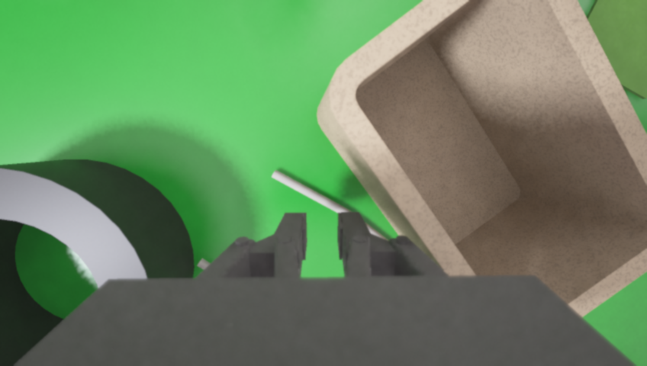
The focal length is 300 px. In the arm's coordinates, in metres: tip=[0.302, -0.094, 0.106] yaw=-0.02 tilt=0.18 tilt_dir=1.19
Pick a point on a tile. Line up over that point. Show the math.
Tile: at (623, 40)
Spot straight below the gripper: (318, 209)
Error right in the picture: about 0.174 m
Error up in the picture: about 0.096 m
Picture right, in the arm's axes = (cos(yaw), sin(yaw)) = (cos(-0.02), sin(-0.02)) = (1.000, -0.020)
Picture up, in the arm's axes = (-sin(yaw), cos(yaw)) = (0.020, 1.000)
Move = error right * picture right + error up * picture up = 0.174 * (1.000, -0.020) + 0.096 * (0.020, 1.000) = (0.176, 0.093) m
Goal = tip + move = (0.302, -0.094) + (0.176, 0.093) = (0.478, -0.001) m
Length of the move = sqrt(0.176^2 + 0.093^2) = 0.199 m
Already lined up (within 0.02 m)? 0.199 >= 0.02, so no
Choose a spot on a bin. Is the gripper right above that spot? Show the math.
Bin: at (499, 144)
Spot straight below the gripper: (318, 209)
Error right in the picture: about 0.100 m
Error up in the picture: about 0.038 m
Picture right, in the arm's axes = (cos(yaw), sin(yaw)) = (cos(-0.02), sin(-0.02)) = (1.000, -0.020)
Picture up, in the arm's axes = (-sin(yaw), cos(yaw)) = (0.020, 1.000)
Move = error right * picture right + error up * picture up = 0.100 * (1.000, -0.020) + 0.038 * (0.020, 1.000) = (0.101, 0.036) m
Goal = tip + move = (0.302, -0.094) + (0.101, 0.036) = (0.403, -0.058) m
Length of the move = sqrt(0.101^2 + 0.036^2) = 0.107 m
Lined up (within 0.02 m)? 0.107 >= 0.02, so no
